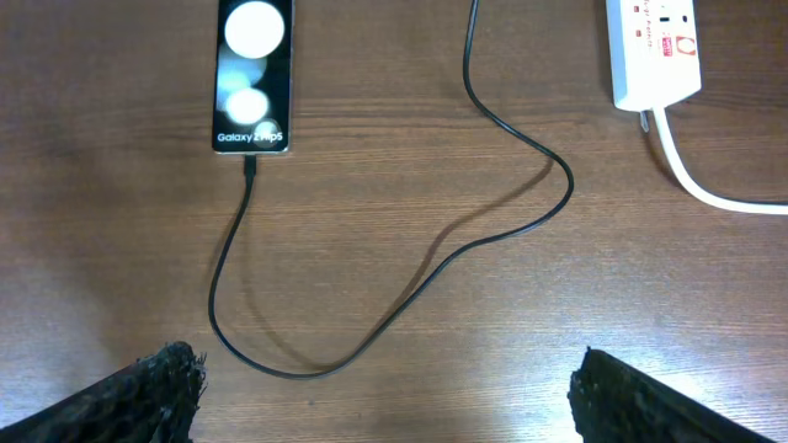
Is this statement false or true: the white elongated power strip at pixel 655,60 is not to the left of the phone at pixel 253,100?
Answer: true
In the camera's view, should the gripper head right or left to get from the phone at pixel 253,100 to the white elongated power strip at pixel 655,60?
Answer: right
